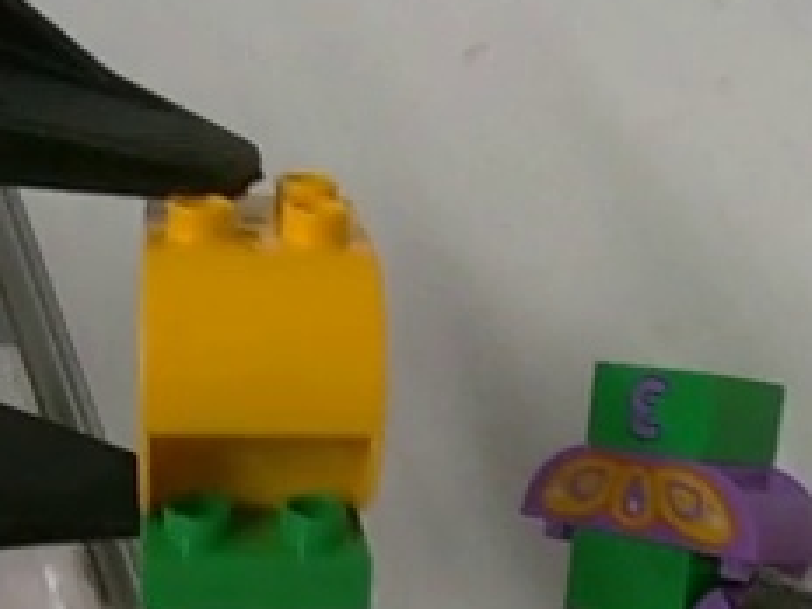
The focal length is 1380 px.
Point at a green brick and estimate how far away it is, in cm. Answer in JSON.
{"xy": [680, 414], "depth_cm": 29.8}
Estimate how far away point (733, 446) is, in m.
0.30
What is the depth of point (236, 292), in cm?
17.7
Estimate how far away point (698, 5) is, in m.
0.34
